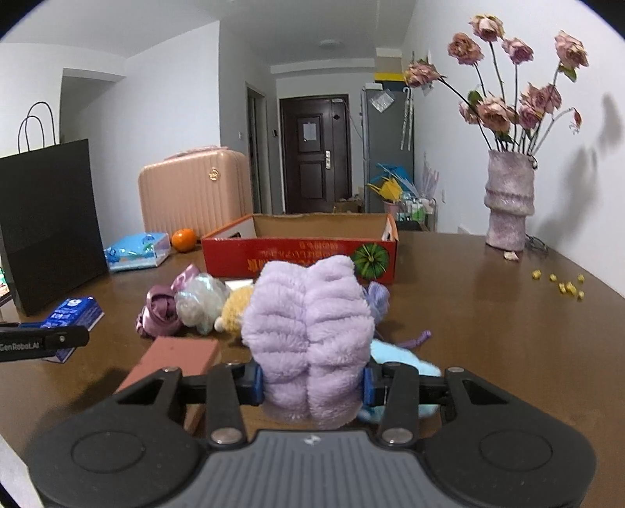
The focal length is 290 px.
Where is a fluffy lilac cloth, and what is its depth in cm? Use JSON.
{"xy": [309, 325], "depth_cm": 11.3}
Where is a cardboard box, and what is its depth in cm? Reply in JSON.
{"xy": [237, 251], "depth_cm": 46.7}
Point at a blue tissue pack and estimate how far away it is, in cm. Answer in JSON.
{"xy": [85, 313], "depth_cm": 20.7}
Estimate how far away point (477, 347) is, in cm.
27.6
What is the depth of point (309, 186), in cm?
483.9
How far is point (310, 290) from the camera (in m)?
0.120
